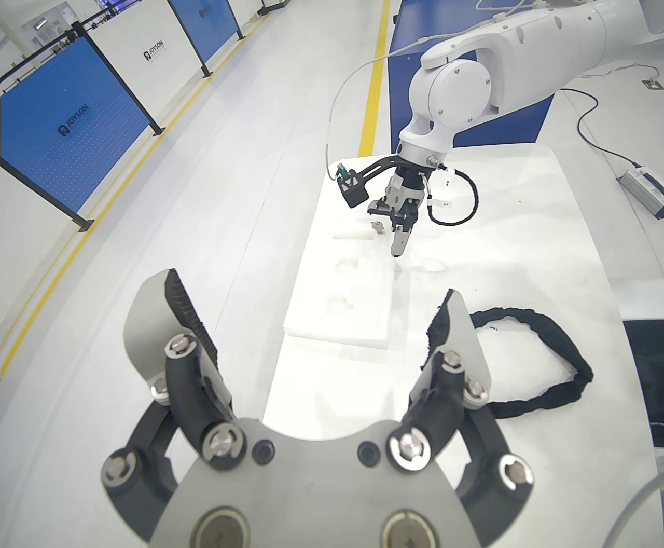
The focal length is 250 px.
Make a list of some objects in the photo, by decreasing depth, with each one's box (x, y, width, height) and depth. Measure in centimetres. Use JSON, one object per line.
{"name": "blue barrier panel", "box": [171, 0, 67, 62], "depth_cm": 344.5}
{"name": "white barrier panel", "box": [89, 0, 112, 116], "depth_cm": 262.0}
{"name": "white foam block", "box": [284, 179, 111, 170], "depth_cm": 49.8}
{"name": "black fabric loop", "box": [471, 308, 122, 111], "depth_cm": 33.2}

